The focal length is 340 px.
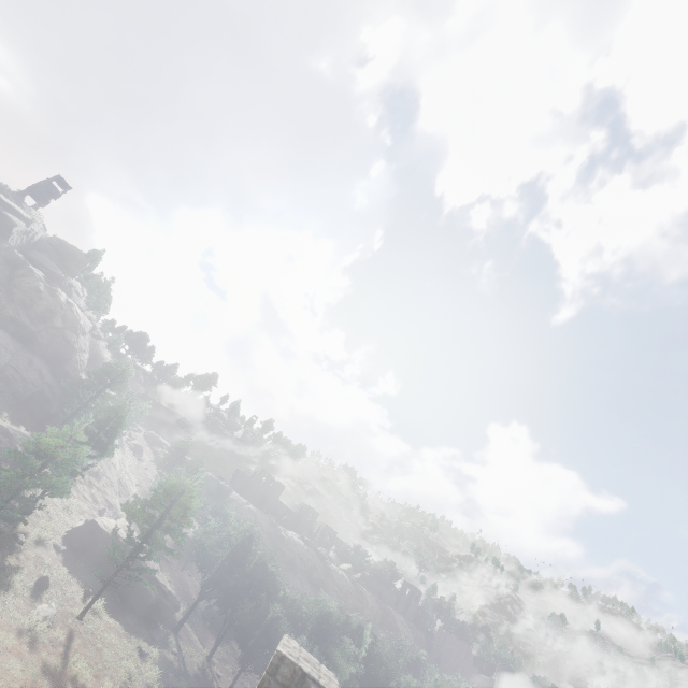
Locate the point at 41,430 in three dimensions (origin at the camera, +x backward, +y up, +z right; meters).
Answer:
(-41.34, -10.40, -36.37)

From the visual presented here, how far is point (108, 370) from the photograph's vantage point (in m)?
44.1

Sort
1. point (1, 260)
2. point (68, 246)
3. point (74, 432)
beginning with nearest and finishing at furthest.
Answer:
point (74, 432), point (1, 260), point (68, 246)

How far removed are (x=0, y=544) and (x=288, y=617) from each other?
2840 centimetres

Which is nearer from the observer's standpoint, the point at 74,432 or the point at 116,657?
the point at 74,432

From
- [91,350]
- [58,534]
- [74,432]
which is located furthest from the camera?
[91,350]

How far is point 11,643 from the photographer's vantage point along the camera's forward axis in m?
19.0

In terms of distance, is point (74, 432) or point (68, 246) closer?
point (74, 432)

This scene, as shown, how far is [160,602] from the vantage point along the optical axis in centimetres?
3344

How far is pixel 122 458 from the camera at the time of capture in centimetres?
6016

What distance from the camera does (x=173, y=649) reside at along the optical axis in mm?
32031

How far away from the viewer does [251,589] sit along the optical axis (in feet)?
133

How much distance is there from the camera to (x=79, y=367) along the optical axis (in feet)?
161

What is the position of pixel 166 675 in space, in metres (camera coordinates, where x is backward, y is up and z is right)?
(-28.23, -27.22, -14.60)

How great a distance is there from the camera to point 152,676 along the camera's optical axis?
1019 inches

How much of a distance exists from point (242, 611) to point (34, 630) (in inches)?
803

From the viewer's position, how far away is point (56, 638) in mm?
21688

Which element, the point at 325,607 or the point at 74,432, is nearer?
the point at 74,432

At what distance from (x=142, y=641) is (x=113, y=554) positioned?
9.85m

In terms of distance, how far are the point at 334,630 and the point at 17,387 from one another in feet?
148

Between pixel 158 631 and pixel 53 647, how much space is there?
1355 cm

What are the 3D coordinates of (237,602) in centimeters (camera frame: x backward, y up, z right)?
(-3900, -2931, -1213)

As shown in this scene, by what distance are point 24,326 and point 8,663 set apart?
37.7 m
